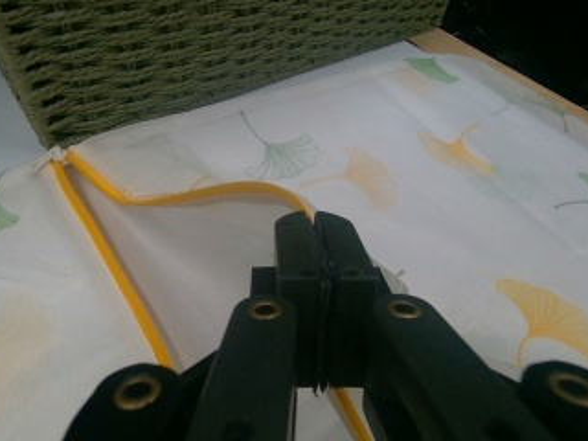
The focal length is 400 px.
**Any idea how far the basket wall at (201, 56) is from point (2, 46) in inches? Digits only.**
4.3

**Any idea how far point (377, 90) is from point (395, 182) in inches? Digits only.**
4.0

**Any idea how far point (0, 239) is from point (265, 361) in inches? Digits only.**
7.6

